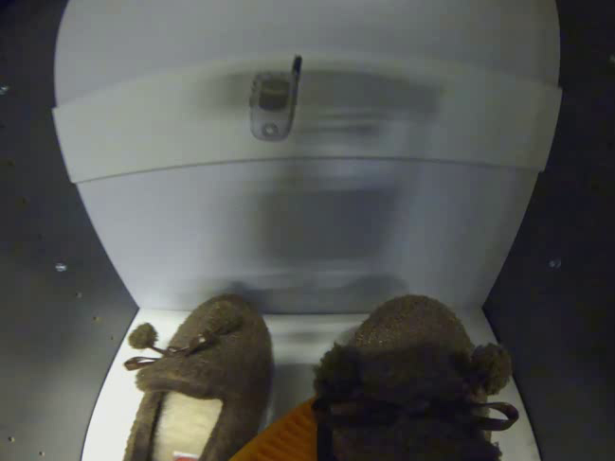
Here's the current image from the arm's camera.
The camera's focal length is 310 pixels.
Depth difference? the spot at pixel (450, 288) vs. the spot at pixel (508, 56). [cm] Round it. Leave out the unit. 11
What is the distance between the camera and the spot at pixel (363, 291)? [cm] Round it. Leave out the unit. 23
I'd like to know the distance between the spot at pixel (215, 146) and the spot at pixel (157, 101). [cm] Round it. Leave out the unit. 5
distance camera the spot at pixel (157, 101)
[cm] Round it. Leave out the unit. 16
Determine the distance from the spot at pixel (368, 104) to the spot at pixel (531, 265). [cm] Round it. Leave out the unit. 16
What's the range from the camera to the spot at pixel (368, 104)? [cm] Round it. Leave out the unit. 15
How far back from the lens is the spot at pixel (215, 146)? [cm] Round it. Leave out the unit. 17
